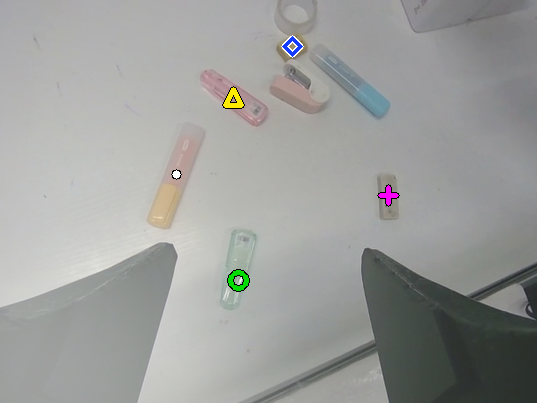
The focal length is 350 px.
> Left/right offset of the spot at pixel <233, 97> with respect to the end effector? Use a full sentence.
For the fingers to line up with the spot at pixel <233, 97>, the hand should shift 4.8 cm left.
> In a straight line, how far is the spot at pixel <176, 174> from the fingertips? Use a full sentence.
Distance from the claw tips to the spot at pixel <176, 174> is estimated at 24.4 cm.
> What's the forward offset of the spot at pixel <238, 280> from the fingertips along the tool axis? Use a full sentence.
Projected onto the approach axis, the distance from the fingertips to the spot at pixel <238, 280> comes to 9.6 cm.
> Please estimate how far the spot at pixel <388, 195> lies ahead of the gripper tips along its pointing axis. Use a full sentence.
Along where the gripper points, the separation between its tips and the spot at pixel <388, 195> is 20.3 cm.
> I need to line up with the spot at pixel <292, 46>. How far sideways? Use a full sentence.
Taken left-right from the claw, the spot at pixel <292, 46> is located 1.9 cm right.
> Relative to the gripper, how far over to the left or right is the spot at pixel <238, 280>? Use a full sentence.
With respect to the gripper tips, the lateral displacement of the spot at pixel <238, 280> is 3.9 cm left.
